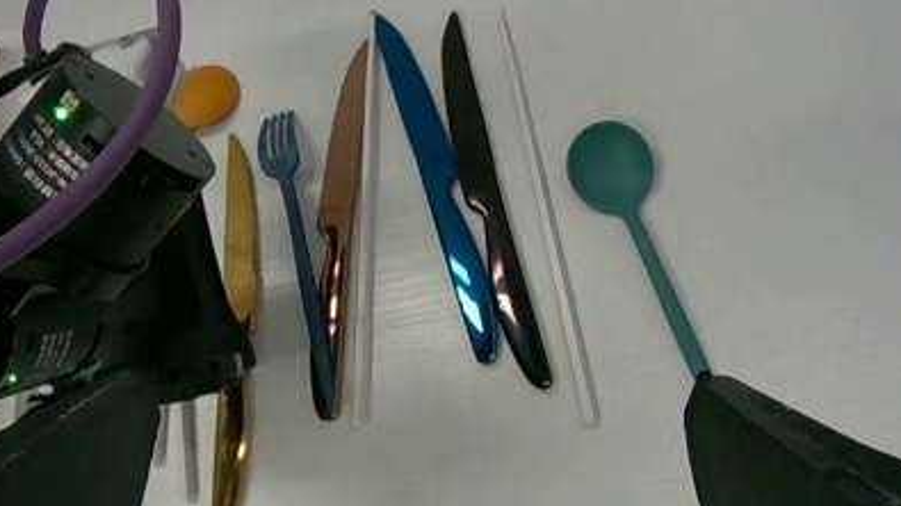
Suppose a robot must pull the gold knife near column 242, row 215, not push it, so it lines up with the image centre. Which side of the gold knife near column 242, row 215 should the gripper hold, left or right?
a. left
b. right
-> b
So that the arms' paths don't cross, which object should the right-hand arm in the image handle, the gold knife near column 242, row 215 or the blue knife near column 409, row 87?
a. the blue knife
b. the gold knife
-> a
